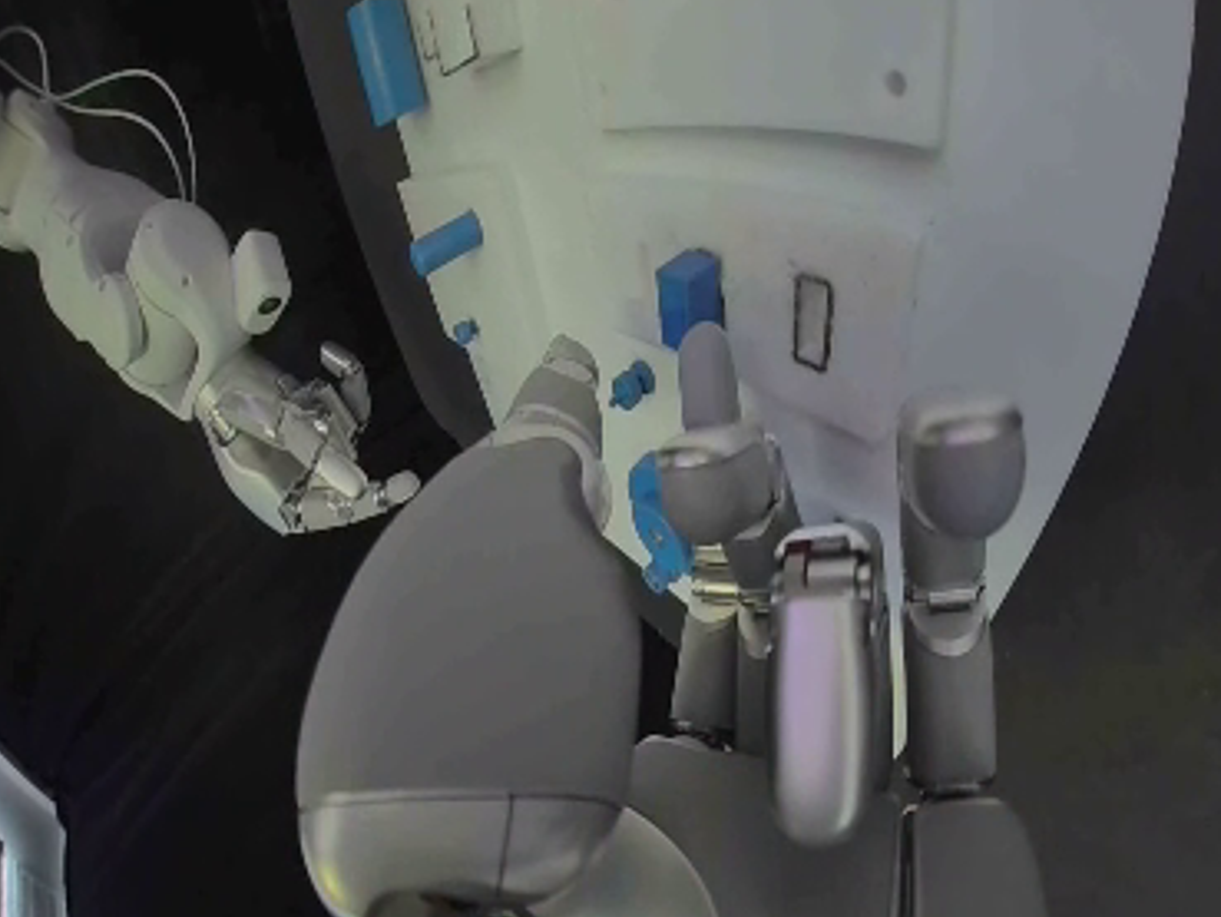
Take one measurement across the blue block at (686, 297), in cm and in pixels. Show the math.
True span ~ 1.8 cm
Edges: (661, 300), (721, 294)
Span in the image = sqrt((721 - 661)**2 + (300 - 294)**2) = 60 px
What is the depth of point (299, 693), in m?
0.703
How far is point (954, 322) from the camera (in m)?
0.094
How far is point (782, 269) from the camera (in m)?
0.115
